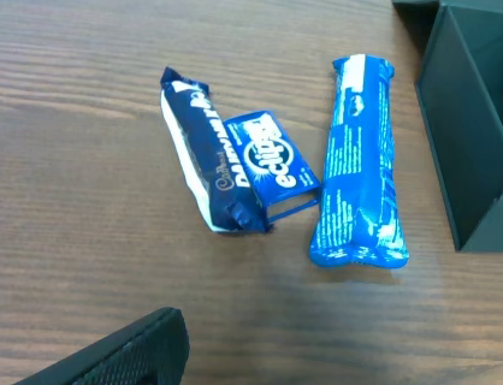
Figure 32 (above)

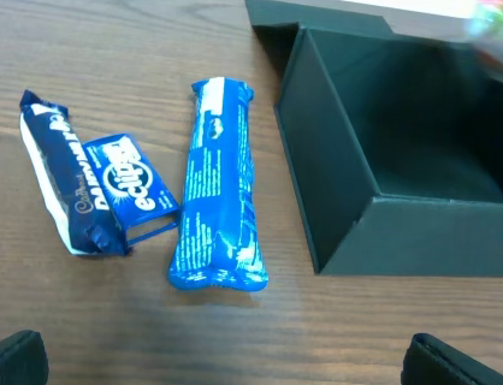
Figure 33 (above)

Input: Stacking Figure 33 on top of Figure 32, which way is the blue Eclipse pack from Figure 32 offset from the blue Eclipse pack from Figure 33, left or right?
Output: right
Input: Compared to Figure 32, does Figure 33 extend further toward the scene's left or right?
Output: right
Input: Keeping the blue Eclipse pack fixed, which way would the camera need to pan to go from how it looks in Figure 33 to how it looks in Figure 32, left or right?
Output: left
